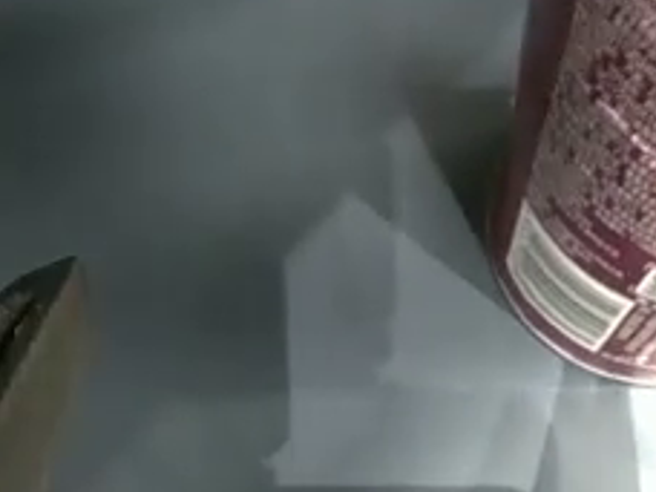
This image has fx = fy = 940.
What's the distance to pixel 597,441 from the camera position? In m, please. Tell me briefly. -> Approximately 0.182 m.
quick q: pixel 156,375 under 0.4 m from the cam? -> Yes
What's the depth of pixel 507,447 in this frame? In m, please. Tell me briefly. -> Estimated at 0.183 m.
Please give distance of pixel 597,441 from pixel 461,266. In m, please. Tell me briefly. -> Best guess: 0.046 m.
Distance of pixel 461,266 from the lens? In m, please. Tell me briefly. -> Looks like 0.197 m.
Checking: how far is pixel 418,286 from my camera right now? In m, please. Tell me briefly. -> Looks like 0.196 m.
